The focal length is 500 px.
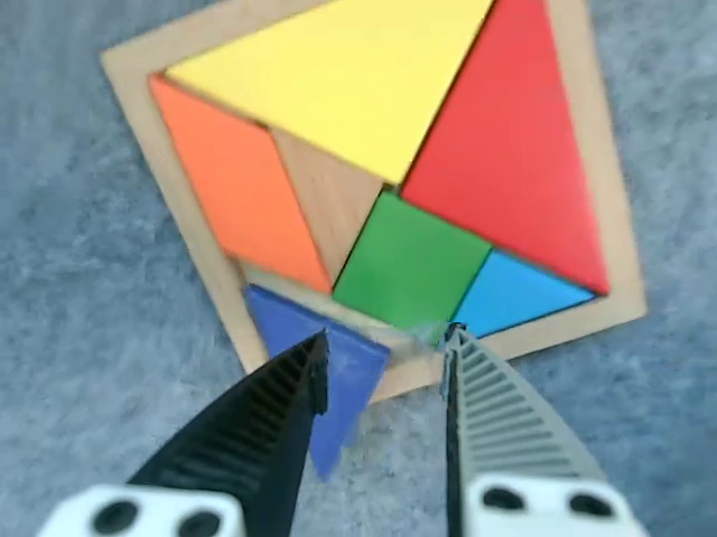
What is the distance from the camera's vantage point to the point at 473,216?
0.464 ft

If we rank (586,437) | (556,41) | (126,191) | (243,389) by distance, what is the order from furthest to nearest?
1. (586,437)
2. (126,191)
3. (556,41)
4. (243,389)

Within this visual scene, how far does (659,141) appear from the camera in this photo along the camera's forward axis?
0.14m

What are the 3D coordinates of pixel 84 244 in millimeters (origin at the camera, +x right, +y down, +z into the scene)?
(-84, -8, 155)

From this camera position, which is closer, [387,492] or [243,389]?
[243,389]

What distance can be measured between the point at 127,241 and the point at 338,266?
6.6 cm

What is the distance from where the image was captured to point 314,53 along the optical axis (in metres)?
0.13

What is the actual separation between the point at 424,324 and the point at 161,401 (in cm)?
9.3

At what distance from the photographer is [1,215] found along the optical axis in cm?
15.3

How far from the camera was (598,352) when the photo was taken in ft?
0.54

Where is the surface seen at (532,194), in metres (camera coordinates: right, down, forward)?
(0.048, -0.021, 0.140)

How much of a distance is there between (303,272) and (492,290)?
5.6 centimetres

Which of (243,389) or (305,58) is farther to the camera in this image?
(305,58)

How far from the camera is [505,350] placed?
155 millimetres

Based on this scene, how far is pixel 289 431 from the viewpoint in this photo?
0.10 m

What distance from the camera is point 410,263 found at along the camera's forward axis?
0.475ft

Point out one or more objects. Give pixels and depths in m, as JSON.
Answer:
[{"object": "tray", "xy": [590, 112], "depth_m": 0.134}, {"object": "dark blue triangle", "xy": [356, 375], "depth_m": 0.153}]

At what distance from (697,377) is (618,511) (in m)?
0.12
